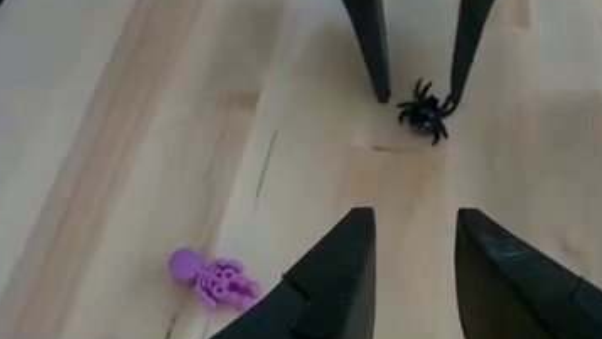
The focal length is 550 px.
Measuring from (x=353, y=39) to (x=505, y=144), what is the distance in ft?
0.308

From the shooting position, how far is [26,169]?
0.804 feet

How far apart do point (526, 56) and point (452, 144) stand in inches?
2.84

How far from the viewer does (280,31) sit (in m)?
0.284

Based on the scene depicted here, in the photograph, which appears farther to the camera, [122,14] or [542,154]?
[122,14]

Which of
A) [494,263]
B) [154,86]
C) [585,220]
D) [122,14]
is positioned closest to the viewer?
[494,263]

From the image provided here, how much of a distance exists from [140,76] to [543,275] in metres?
0.231

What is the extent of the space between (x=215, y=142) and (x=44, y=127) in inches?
2.91

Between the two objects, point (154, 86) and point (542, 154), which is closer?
point (542, 154)

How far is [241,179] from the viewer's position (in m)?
0.240

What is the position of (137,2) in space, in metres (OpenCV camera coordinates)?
(-0.083, -0.087, 0.295)

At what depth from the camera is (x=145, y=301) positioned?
0.215 metres

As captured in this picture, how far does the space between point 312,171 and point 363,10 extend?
74mm

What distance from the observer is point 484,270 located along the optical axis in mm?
83

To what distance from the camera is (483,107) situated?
10.11 inches

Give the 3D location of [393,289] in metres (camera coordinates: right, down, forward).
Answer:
(0.037, 0.047, 0.214)

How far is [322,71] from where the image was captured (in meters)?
0.269

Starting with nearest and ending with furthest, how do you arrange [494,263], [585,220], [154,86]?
[494,263]
[585,220]
[154,86]

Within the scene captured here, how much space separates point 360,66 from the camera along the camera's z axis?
10.68 inches

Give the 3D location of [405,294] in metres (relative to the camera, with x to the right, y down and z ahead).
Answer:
(0.041, 0.048, 0.212)

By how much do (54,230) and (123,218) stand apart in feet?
0.084

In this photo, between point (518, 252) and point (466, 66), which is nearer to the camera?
point (518, 252)

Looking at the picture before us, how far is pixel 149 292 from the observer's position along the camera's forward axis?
217 millimetres
